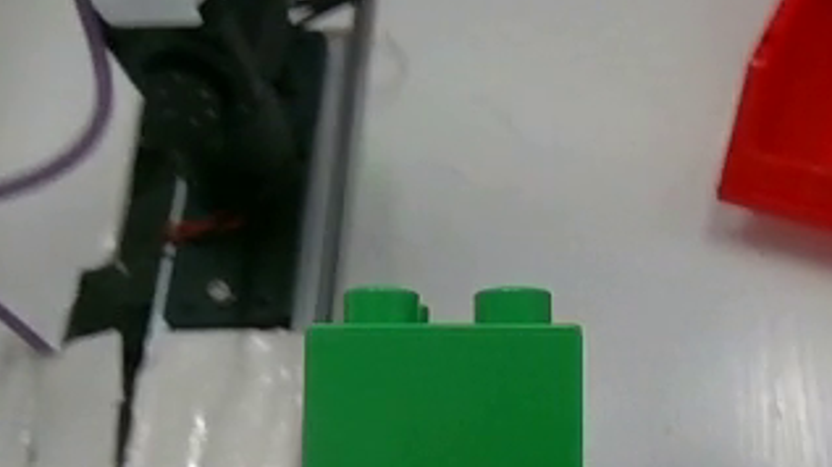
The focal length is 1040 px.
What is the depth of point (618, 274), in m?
0.518
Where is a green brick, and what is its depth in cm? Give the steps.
Position in the image: (439, 407)
Endpoints: (305, 400), (583, 404)
Apparent size = sqrt((583 - 305)^2 + (404 - 400)^2) = 278 px
True size: about 3.1 cm
Depth = focal length * true size / apparent size = 1040 * 3.1 / 278 = 11.6 cm
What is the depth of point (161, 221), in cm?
57.7
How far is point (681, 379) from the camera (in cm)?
48.7
